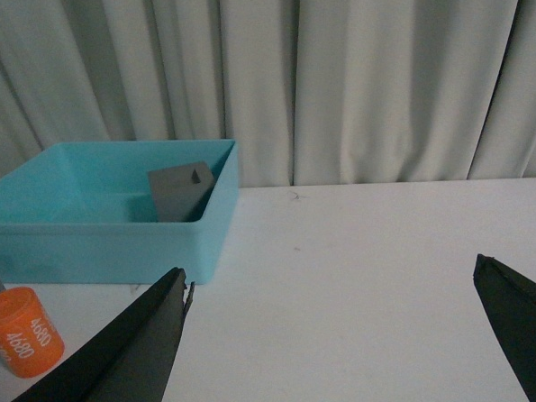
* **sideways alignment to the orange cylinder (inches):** left by 9.9
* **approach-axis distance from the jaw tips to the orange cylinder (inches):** 5.5
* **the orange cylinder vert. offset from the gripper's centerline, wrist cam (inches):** down by 8.9
